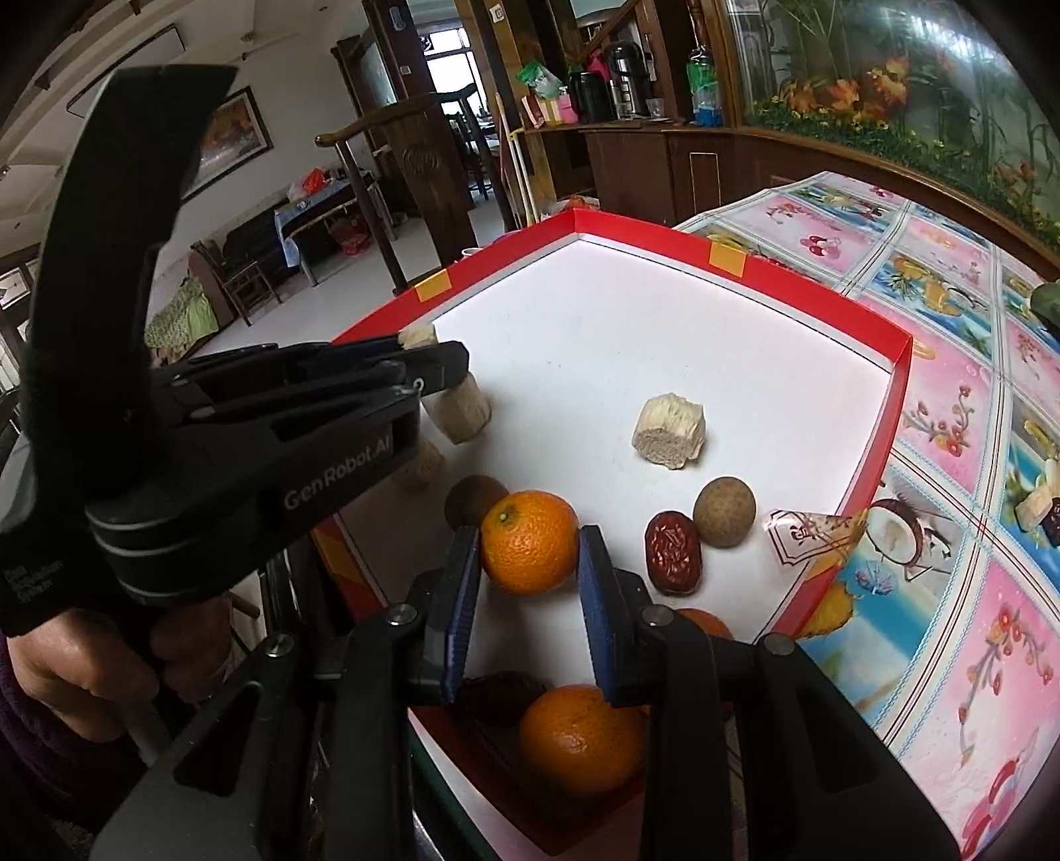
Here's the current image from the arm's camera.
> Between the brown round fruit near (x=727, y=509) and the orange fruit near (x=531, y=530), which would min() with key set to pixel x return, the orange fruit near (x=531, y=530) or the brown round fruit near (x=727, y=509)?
The orange fruit.
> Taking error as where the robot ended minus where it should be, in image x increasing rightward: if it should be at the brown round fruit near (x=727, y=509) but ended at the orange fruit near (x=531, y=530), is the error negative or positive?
Negative.
